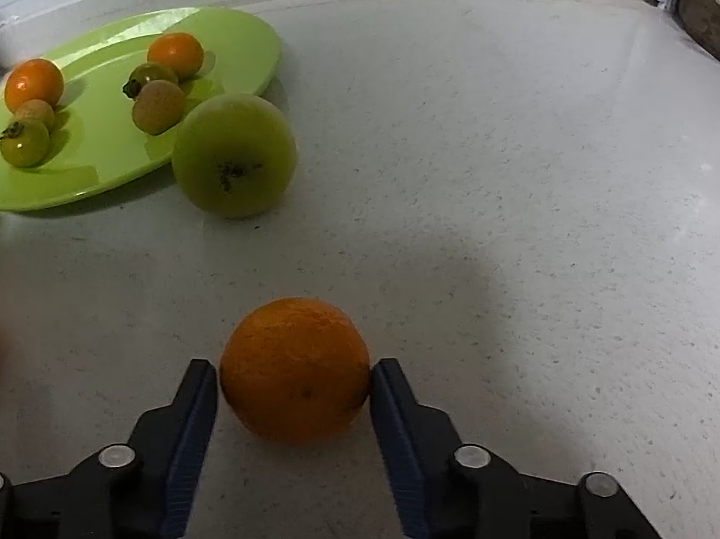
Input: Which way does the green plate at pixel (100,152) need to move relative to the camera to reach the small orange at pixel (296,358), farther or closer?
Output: Closer
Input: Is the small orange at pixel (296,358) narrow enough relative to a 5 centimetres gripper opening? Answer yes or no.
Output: Yes
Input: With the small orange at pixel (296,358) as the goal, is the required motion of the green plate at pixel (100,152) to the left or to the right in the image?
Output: Right
